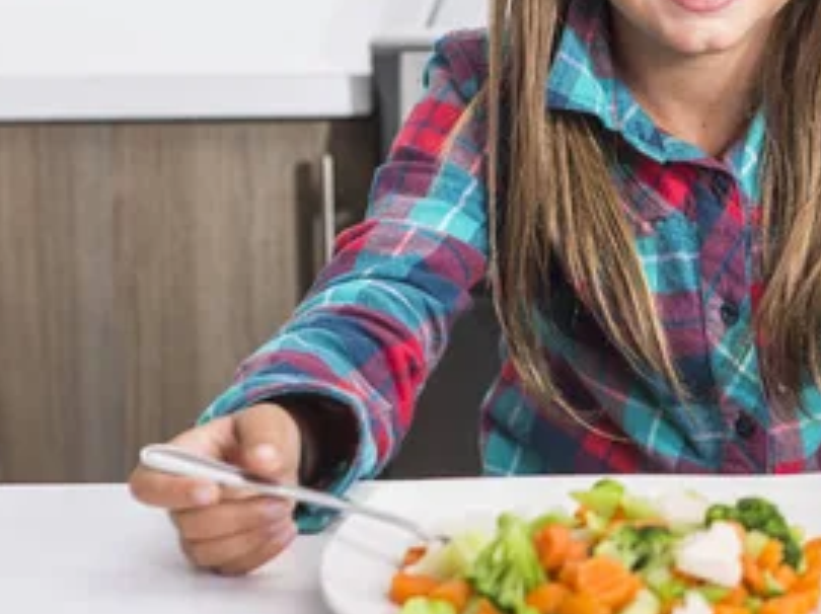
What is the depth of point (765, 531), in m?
1.084
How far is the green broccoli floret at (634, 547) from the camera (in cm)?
105.2
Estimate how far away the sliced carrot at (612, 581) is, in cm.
101.2
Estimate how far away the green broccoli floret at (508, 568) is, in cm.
102.6
